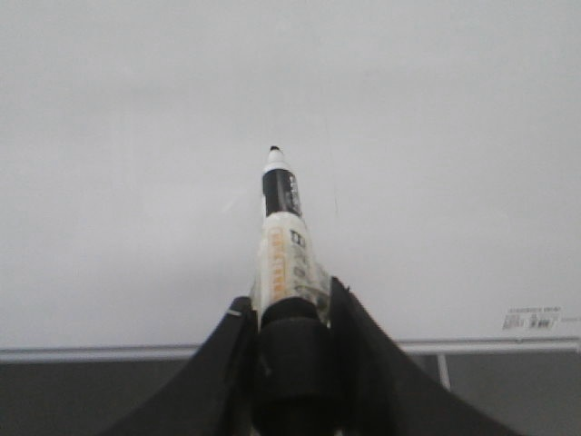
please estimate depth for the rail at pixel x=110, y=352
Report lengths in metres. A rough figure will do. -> Around 0.43 metres.
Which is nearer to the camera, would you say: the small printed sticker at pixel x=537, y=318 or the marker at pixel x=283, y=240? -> The marker.
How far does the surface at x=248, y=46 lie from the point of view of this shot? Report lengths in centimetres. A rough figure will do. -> Around 27 centimetres.
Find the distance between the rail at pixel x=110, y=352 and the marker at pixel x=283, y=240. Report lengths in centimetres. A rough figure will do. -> Around 37 centimetres.
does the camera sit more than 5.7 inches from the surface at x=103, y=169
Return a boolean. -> True
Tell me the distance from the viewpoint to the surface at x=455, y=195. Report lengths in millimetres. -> Around 334 millimetres.
